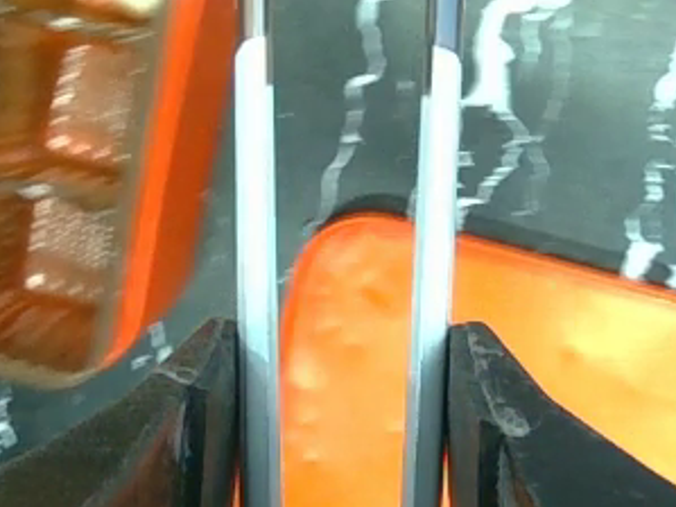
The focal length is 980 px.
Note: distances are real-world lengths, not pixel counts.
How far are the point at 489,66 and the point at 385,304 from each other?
78 mm

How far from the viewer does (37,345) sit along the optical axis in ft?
0.859

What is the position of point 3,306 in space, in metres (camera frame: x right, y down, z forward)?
(-0.092, 0.015, 0.278)

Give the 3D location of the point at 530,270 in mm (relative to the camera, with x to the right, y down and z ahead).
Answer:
(58, 5, 292)

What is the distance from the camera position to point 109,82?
0.279 metres

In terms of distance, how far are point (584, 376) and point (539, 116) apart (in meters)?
0.080

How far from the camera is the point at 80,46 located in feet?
0.905

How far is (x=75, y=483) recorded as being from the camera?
0.085 m

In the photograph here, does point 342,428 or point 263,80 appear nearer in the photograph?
point 263,80

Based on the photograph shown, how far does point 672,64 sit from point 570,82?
30 mm

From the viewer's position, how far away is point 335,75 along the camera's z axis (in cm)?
29.2

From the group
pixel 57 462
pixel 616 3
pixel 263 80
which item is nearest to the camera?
pixel 57 462

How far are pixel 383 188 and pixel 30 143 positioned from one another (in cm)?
10.2

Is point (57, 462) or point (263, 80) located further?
point (263, 80)

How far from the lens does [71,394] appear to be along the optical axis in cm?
32.4

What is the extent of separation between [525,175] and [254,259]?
0.168m

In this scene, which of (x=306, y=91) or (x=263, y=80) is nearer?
(x=263, y=80)

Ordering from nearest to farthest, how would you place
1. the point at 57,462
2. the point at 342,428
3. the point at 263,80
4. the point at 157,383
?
1. the point at 57,462
2. the point at 157,383
3. the point at 263,80
4. the point at 342,428

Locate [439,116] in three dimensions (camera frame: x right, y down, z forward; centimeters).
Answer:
(1.5, -2.0, 14.3)

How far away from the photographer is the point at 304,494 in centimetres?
31.7

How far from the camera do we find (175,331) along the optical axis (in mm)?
315

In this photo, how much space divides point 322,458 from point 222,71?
12.5cm

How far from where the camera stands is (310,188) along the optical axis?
0.299m
